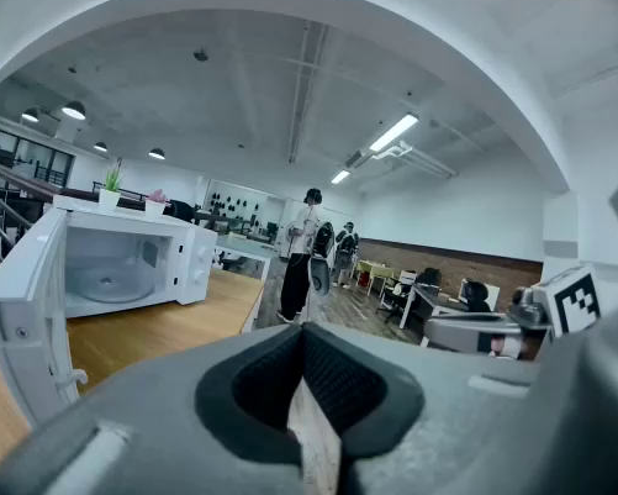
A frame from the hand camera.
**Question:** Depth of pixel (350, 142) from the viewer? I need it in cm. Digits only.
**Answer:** 367.6

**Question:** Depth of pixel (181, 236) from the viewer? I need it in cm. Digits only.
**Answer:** 48.1

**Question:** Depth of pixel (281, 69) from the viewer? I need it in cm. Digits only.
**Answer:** 205.6

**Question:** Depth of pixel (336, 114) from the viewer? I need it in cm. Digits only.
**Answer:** 288.8

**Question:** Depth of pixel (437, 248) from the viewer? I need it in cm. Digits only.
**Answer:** 316.5

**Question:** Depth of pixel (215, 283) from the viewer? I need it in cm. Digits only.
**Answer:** 79.5

